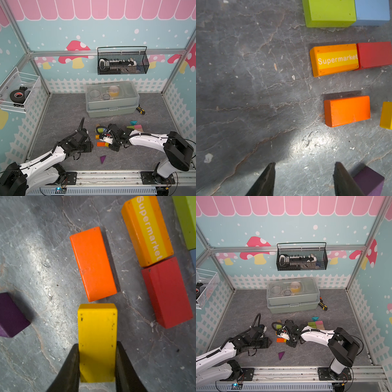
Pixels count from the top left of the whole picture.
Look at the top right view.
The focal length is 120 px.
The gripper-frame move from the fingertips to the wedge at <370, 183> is 3.4 inches right, 2.8 inches down and 1.3 inches forward.
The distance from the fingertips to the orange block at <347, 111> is 3.2 inches.
